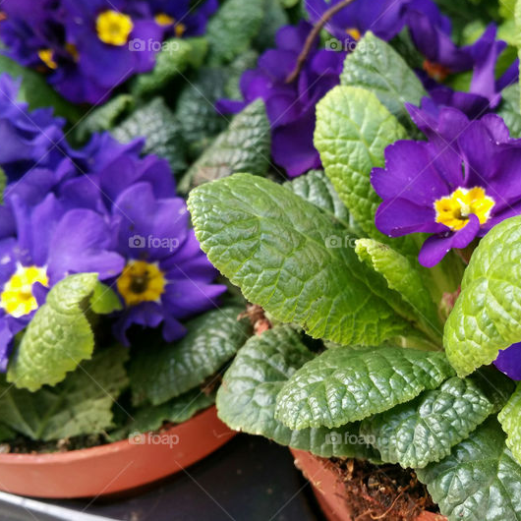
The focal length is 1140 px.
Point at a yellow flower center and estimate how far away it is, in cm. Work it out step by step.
Location: (463, 207)
Edges: (436, 214), (493, 200)
Size in pixels = √((493 - 436)² + (214 - 200)²) = 59 px
Real size ≈ 1.6 cm
Depth = focal length × real size / size in pixels = 1140 × 1.6 / 59 = 30.9 cm
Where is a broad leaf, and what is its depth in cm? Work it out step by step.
Location: (290, 260)
Edges: (196, 188), (392, 335)
Size in pixels = √((392 - 196)² + (335 - 188)²) = 245 px
Real size ≈ 6.1 cm
Depth = focal length × real size / size in pixels = 1140 × 6.1 / 245 = 28.4 cm
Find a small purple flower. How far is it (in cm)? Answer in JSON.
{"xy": [451, 181], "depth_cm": 31.0}
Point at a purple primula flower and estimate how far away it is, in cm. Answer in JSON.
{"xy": [21, 271], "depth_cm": 34.5}
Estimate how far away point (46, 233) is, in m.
0.34
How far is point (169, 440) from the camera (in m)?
0.35
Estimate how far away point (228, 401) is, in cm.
30.0
